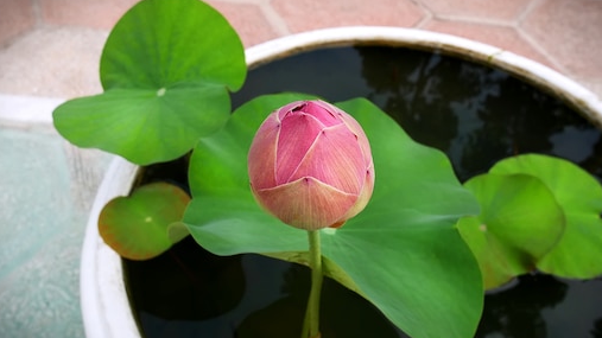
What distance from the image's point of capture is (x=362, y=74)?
860mm

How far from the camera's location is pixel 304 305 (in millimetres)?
675

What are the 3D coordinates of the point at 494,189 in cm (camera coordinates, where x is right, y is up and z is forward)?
(21, -2, 70)

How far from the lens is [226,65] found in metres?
0.66

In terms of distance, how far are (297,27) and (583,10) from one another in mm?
641

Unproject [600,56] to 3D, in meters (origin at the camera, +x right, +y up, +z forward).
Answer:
(0.62, 0.23, 1.36)

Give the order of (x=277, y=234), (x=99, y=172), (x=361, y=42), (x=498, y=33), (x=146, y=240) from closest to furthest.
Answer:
(x=277, y=234) < (x=146, y=240) < (x=361, y=42) < (x=99, y=172) < (x=498, y=33)

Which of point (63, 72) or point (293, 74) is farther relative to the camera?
point (63, 72)

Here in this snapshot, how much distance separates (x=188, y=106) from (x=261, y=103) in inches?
2.9

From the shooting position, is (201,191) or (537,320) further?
(537,320)

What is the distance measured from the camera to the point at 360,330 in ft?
2.20

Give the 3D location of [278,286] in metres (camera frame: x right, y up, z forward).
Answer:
(-0.02, -0.12, 0.69)

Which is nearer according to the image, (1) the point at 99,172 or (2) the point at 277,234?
(2) the point at 277,234

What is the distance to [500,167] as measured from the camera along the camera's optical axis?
757 millimetres

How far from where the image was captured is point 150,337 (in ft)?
2.06

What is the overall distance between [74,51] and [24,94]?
137 mm

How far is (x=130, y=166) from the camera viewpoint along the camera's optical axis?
65cm

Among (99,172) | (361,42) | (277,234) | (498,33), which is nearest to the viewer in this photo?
(277,234)

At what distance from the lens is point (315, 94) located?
0.83 meters

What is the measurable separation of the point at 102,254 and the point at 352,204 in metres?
0.29

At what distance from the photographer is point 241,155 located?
60 cm

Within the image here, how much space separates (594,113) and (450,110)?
0.17 metres

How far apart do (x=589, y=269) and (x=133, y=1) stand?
108 centimetres
